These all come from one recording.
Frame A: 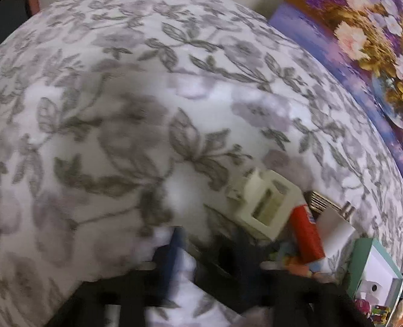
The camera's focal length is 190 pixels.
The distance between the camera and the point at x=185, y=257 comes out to 13.1 cm.
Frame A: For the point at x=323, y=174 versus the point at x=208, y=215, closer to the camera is the point at x=208, y=215.
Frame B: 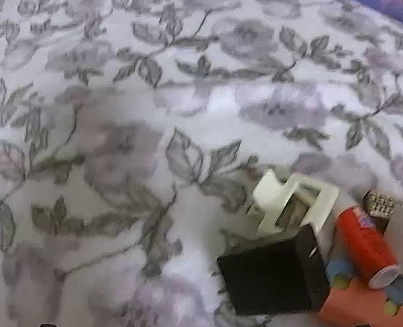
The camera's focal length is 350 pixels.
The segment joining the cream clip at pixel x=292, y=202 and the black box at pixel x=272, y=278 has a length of 6.1 cm.
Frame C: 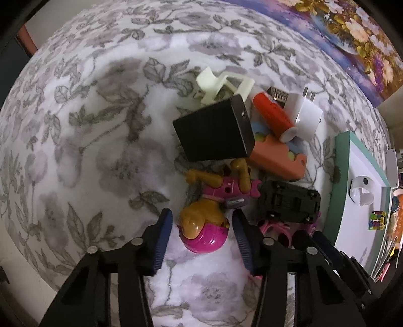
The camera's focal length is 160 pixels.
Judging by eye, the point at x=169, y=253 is 12.6 cm from the camera.
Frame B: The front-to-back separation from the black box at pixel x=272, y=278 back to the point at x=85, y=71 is 15.0 cm.
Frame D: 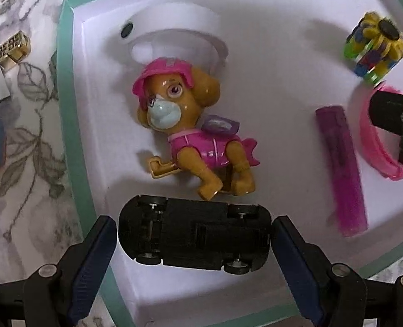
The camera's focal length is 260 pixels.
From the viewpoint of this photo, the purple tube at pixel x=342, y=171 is 13.7 cm away.
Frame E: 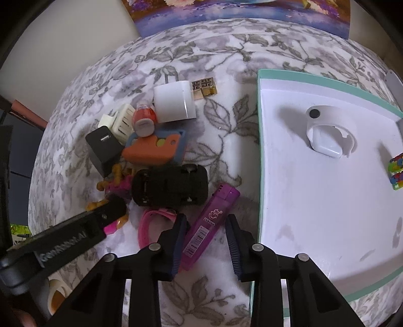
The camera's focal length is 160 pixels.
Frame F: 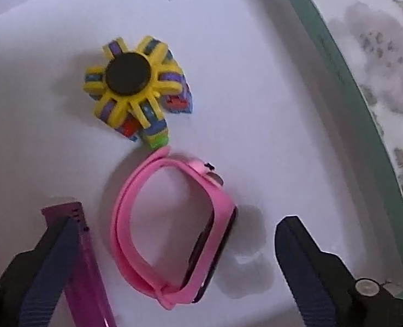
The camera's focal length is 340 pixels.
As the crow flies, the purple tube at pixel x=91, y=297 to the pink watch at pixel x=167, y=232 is 4.8 cm.
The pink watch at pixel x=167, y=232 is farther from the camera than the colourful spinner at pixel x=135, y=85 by 3.7 cm.
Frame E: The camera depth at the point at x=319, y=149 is 11.8 cm.
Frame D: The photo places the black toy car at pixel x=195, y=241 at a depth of 10.9 cm.
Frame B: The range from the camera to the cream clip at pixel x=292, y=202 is 21.3 cm.
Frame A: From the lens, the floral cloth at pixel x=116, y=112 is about 15.3 cm away.
